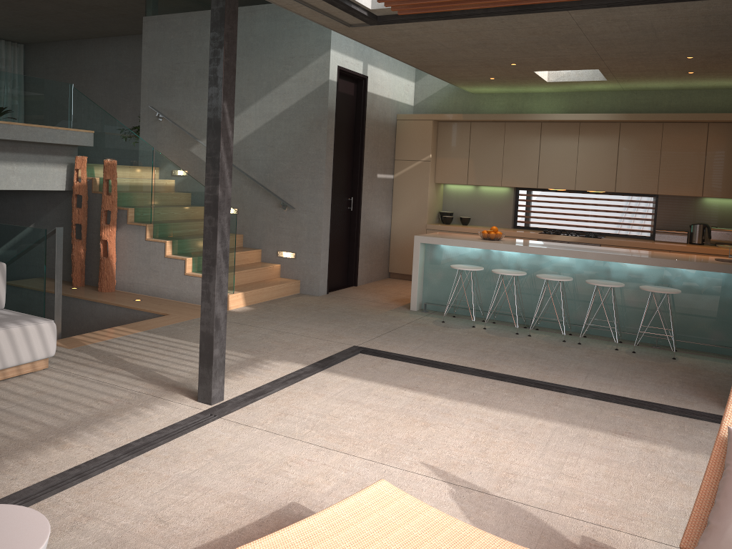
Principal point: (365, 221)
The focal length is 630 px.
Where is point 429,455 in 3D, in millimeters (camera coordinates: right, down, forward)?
(366, 1339, 3611)

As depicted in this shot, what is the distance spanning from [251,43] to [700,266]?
605 centimetres

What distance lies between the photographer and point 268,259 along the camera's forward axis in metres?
8.52

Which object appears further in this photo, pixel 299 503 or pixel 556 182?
pixel 556 182

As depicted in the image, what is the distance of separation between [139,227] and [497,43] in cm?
466

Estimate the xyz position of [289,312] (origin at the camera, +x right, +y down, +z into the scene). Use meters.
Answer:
(-0.87, 1.02, 7.13)

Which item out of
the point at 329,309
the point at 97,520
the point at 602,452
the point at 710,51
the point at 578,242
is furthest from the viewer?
the point at 578,242

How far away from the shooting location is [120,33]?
13120 mm

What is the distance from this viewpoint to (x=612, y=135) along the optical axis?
8.56 m

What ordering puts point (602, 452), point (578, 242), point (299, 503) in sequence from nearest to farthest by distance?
point (299, 503) < point (602, 452) < point (578, 242)

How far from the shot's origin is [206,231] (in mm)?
4121

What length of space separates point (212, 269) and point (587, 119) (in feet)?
20.2

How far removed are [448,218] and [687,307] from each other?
4.03 meters

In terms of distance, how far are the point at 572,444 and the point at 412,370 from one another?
1.62 m

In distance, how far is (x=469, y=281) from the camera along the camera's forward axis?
712cm

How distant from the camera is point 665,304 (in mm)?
6425

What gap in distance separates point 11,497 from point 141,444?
730 millimetres

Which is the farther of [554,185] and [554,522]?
[554,185]

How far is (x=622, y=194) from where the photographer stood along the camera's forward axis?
9009 millimetres

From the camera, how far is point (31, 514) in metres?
2.09

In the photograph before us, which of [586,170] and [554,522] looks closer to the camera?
[554,522]

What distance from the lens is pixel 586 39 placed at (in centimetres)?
594

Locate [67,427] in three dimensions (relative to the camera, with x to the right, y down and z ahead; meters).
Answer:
(-1.75, 1.20, 3.70)
